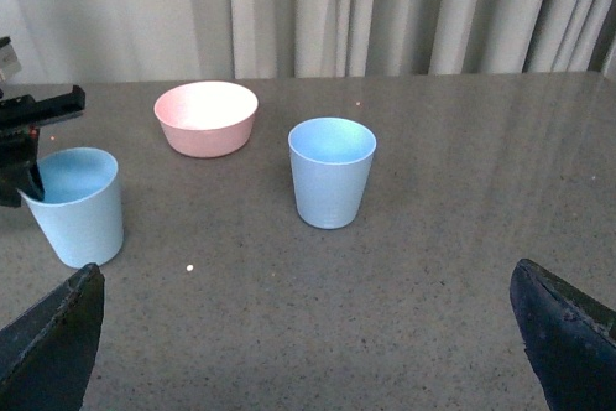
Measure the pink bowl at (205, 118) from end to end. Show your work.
Physical size ≈ 11.1 cm
Edge pixels: (158, 120), (252, 120)
Size in the image = 252 − 158 = 94 px
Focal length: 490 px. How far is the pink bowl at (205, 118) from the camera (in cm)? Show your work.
Depth = focal length × physical size / size in the image = 490 × 11.1 / 94 = 57.9 cm
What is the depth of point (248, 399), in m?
0.320
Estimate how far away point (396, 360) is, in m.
0.342
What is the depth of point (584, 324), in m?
0.079
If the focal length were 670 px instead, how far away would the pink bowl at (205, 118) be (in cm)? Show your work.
Depth = focal length × physical size / size in the image = 670 × 11.1 / 94 = 79.1 cm
